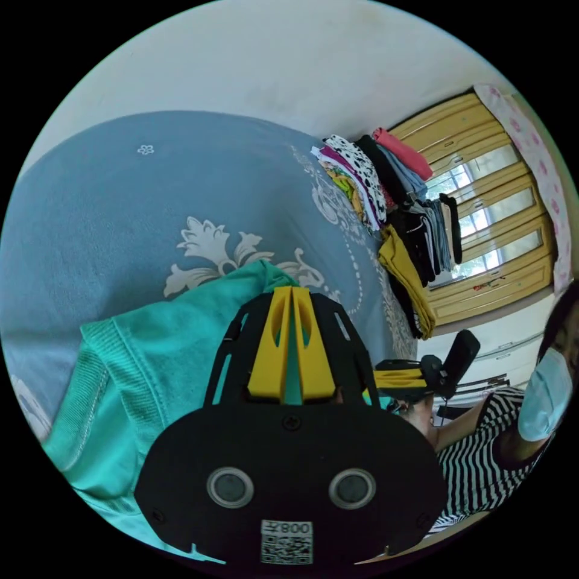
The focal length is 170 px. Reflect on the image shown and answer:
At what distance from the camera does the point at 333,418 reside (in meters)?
0.05

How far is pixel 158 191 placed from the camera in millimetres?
168

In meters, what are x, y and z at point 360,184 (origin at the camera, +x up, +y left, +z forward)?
(0.447, -0.272, 0.567)

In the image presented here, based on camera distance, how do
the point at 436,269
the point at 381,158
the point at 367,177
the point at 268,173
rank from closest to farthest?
the point at 268,173
the point at 367,177
the point at 381,158
the point at 436,269

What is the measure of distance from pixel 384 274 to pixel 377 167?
28.68 inches

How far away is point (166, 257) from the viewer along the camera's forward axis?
171mm

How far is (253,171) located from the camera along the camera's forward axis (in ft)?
1.01

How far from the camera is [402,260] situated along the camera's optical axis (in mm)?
685

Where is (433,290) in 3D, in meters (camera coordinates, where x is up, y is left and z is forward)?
(0.065, -1.748, 1.683)

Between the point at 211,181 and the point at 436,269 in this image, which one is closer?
the point at 211,181

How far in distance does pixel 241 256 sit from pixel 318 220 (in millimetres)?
267

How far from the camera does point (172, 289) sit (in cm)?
17.0

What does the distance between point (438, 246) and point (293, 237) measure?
1.13 metres

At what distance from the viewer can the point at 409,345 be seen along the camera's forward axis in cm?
68.4

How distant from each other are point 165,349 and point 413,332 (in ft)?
3.23

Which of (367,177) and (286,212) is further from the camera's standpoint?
(367,177)

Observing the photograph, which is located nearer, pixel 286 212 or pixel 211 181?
pixel 211 181

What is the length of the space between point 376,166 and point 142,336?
1.26 metres

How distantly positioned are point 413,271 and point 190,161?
3.245ft

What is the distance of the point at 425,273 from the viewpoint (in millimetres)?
981

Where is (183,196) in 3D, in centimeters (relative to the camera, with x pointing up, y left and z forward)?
(14.5, 16.1, 19.4)

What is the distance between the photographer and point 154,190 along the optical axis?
16.3 centimetres

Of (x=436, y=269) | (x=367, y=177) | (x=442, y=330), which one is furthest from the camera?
(x=442, y=330)
